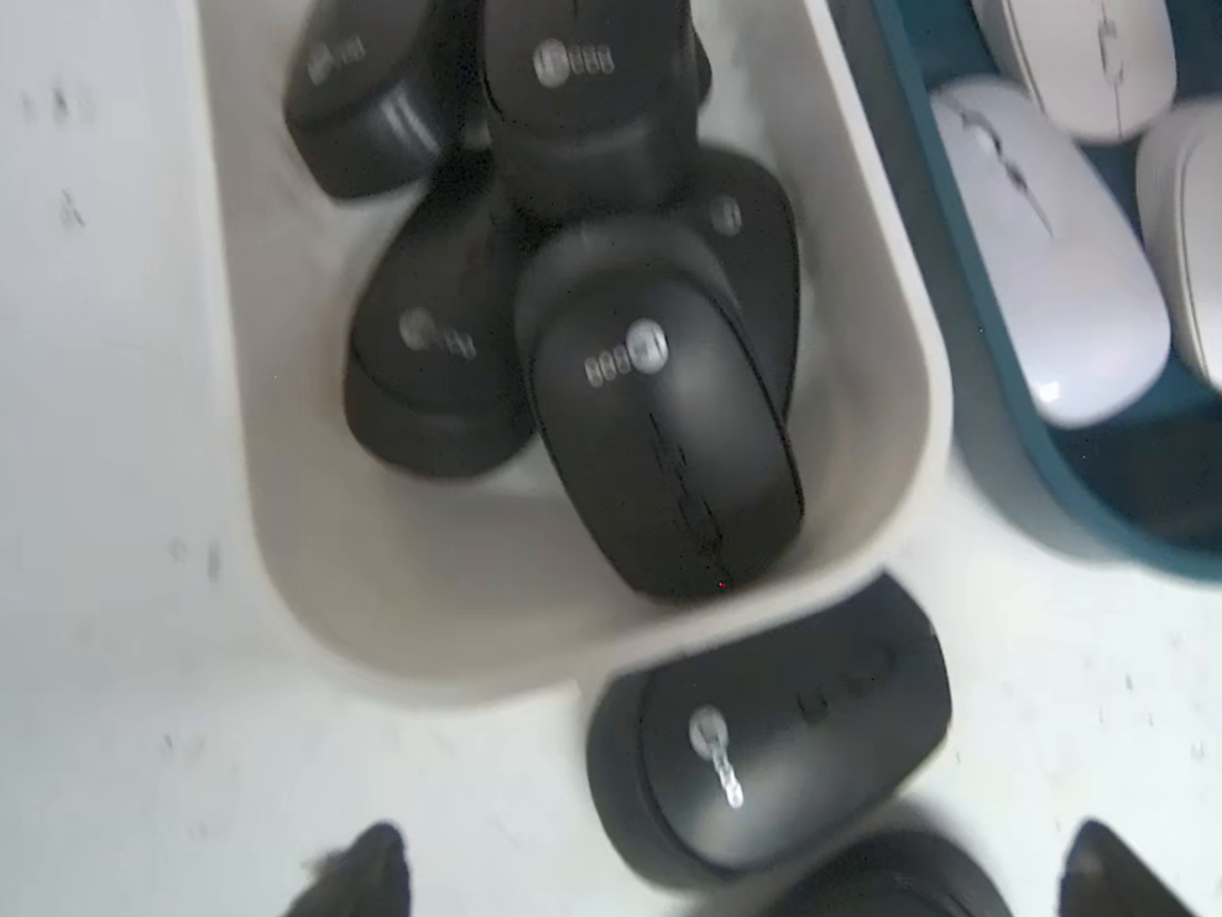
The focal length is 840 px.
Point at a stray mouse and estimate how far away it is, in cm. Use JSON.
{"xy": [1069, 269], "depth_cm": 25.0}
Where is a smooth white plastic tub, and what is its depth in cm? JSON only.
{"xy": [458, 588], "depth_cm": 23.6}
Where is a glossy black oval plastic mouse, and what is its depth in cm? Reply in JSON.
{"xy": [648, 387], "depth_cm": 20.3}
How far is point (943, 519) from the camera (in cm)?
25.4
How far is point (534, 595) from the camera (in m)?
0.236
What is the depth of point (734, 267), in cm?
23.6
